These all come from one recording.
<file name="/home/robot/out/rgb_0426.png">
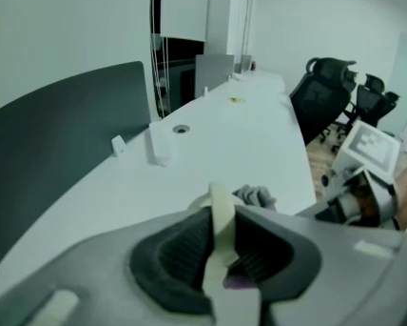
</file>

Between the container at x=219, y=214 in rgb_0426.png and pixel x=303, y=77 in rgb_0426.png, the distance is 1.132 m.
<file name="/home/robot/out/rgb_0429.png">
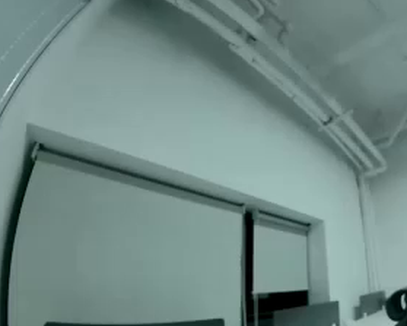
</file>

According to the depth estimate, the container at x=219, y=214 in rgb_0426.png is 0.105 m from the camera.
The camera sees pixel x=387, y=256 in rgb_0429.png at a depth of 1.995 m.
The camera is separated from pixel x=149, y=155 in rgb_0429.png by 1.245 m.
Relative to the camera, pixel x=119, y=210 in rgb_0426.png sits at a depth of 0.302 m.
